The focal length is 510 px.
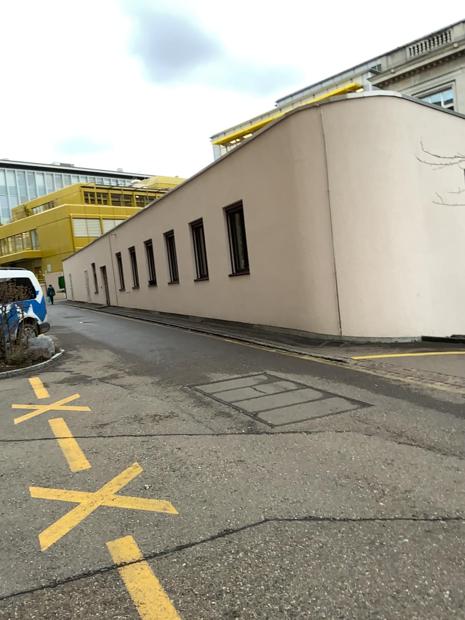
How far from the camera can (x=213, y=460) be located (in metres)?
3.93

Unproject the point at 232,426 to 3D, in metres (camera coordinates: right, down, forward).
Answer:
(0.01, 1.13, 4.74)

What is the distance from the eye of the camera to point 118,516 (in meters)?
3.03

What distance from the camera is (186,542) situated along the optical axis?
2748mm

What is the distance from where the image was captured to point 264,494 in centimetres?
330

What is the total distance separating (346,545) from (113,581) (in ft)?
3.85

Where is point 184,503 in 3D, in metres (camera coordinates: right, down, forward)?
(-0.30, 1.26, 3.22)

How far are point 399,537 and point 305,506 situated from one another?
1.95ft

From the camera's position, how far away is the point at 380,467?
3590mm

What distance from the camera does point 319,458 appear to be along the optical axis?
3.85 m

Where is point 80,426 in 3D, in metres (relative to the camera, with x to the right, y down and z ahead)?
(-1.46, 1.18, 4.95)

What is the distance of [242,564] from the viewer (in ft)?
8.27

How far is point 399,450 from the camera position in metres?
3.88

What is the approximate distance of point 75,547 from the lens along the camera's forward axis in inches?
109
